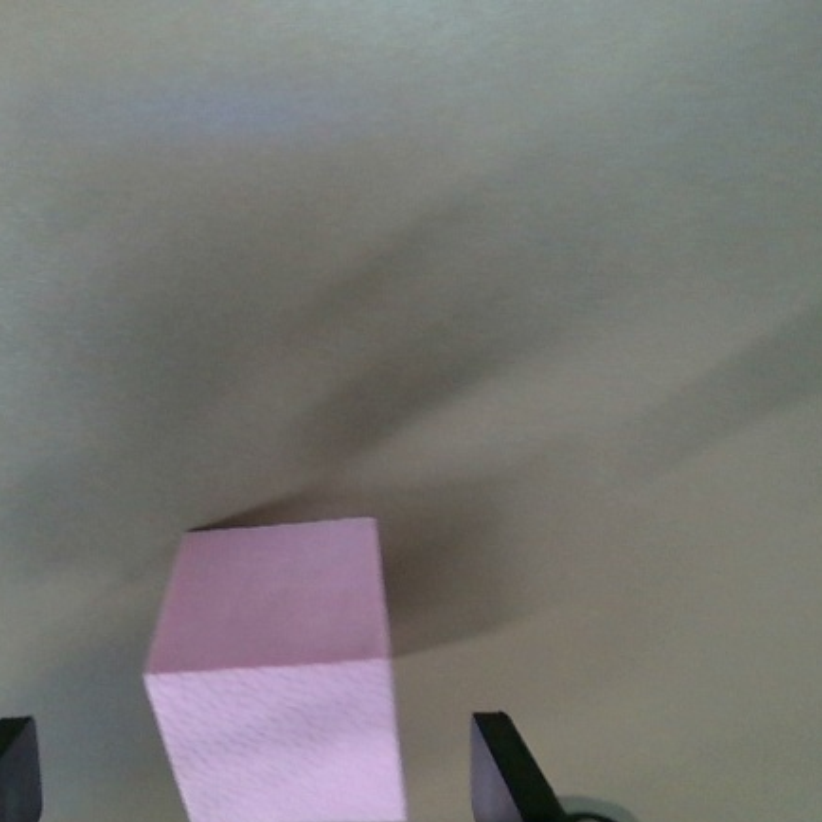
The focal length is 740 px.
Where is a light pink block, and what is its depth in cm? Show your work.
Position in the image: (269, 680)
Opposite edges: (149, 691), (388, 668)
Apparent span = √((388 − 149)² + (691 − 668)²) = 240 px
True span ≈ 5.9 cm
Depth = focal length × true span / apparent span = 740 × 5.9 / 240 = 18.2 cm
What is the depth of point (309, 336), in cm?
19.9
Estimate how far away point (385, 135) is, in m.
0.174
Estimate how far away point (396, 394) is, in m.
0.206
